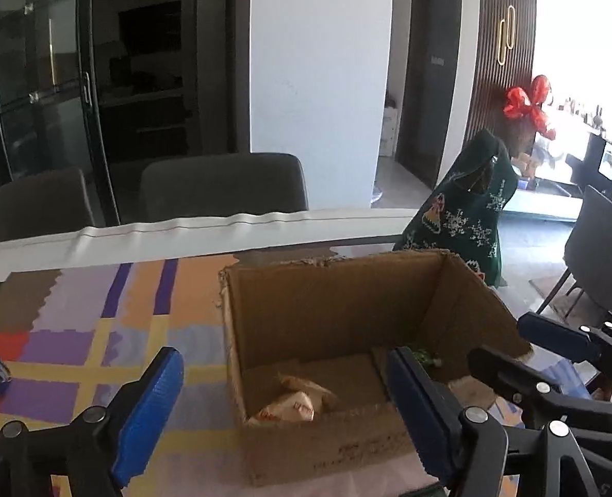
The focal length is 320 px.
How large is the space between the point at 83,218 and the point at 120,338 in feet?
1.58

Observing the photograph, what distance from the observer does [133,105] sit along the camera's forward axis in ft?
8.66

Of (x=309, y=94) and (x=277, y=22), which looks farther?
(x=309, y=94)

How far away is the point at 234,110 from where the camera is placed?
1223 millimetres

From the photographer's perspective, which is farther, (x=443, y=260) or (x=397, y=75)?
(x=397, y=75)

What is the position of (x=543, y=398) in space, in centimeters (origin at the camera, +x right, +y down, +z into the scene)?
(9.7, 5.7, 9.0)

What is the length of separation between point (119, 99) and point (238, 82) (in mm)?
2370

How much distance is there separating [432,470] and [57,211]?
2.917 feet

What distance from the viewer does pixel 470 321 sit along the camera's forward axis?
0.921ft

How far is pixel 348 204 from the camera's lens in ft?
5.20

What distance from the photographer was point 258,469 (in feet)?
0.62

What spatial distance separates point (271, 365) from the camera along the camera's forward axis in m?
0.34

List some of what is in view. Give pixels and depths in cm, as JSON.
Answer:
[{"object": "pale packet", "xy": [294, 402], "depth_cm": 26.0}]

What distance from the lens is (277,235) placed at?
598 millimetres

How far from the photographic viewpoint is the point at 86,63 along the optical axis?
3.240 feet

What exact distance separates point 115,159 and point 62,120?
2026mm

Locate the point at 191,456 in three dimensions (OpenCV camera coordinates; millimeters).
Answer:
(-110, 202, 246)

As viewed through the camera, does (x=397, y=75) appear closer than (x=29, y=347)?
No
